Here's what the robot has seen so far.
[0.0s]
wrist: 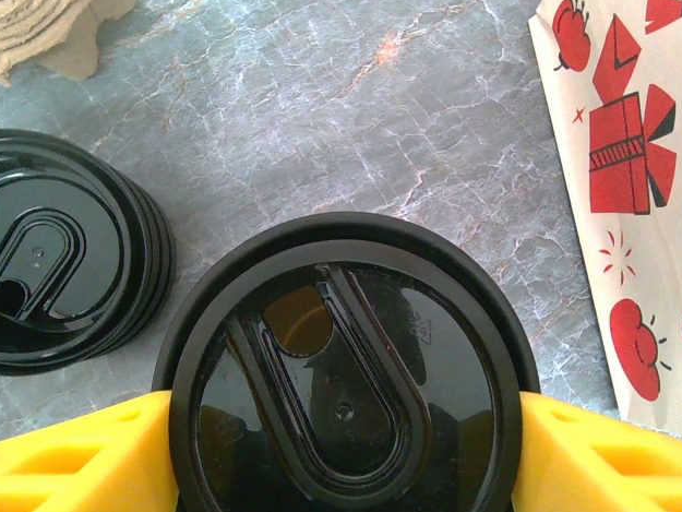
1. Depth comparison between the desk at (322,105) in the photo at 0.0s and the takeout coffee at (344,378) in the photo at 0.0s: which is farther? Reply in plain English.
the desk
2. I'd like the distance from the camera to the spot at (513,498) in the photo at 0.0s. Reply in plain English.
The camera is 87 mm from the spot at (513,498) in the photo at 0.0s.
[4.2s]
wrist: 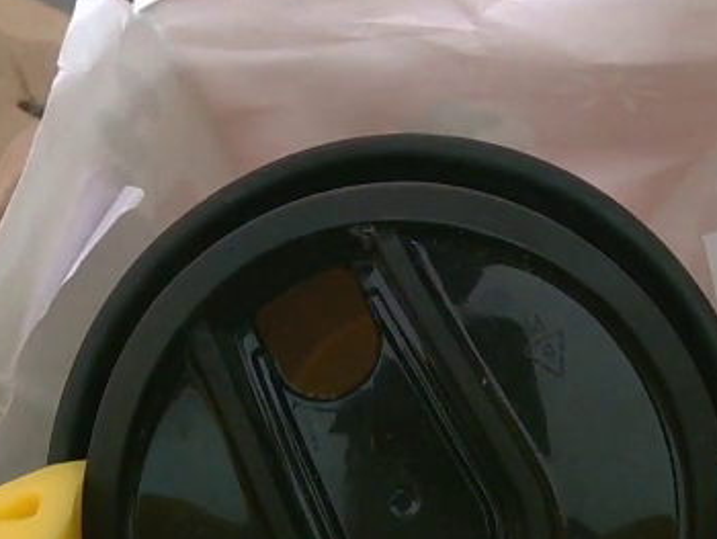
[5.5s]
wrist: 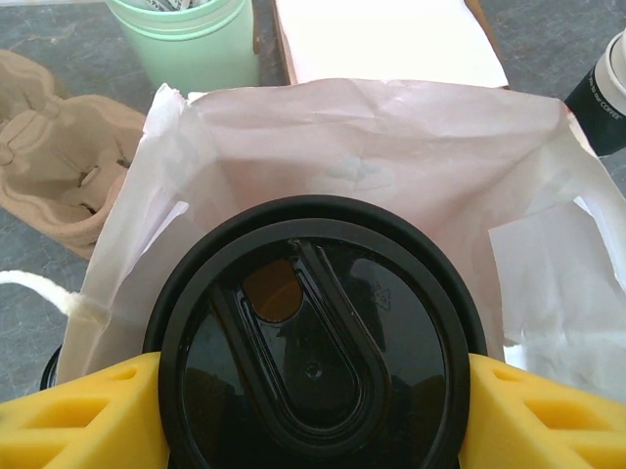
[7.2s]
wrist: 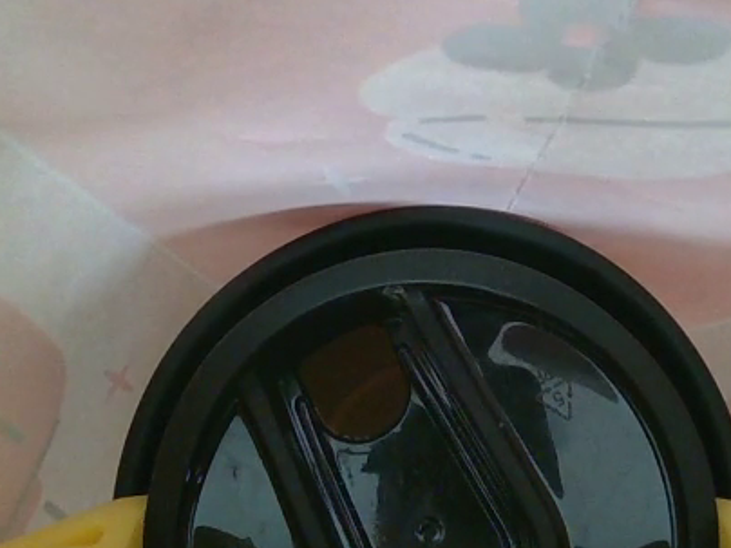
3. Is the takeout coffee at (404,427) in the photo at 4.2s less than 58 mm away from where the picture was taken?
Nope
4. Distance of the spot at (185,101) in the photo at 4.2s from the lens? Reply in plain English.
Estimated at 141 mm.
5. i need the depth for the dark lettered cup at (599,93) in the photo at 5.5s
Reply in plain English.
Its depth is about 323 mm.
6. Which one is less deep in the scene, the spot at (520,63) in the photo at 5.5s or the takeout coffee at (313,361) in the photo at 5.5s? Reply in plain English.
The takeout coffee at (313,361) in the photo at 5.5s.
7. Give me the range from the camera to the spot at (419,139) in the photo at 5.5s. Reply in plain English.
Roughly 126 mm from the viewpoint.
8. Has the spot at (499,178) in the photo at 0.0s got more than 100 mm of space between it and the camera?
Yep
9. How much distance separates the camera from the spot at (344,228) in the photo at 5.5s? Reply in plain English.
It's roughly 89 mm from the lens.
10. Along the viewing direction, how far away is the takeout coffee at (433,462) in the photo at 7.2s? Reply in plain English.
It's 88 mm away.
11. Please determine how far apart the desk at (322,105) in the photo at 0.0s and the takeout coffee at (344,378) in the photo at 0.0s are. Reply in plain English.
Approximately 175 mm.
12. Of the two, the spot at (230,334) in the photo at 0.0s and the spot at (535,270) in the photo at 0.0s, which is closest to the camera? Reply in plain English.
Looks like the spot at (230,334) in the photo at 0.0s.
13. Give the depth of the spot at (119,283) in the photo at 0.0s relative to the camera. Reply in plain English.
Somewhere near 169 mm.
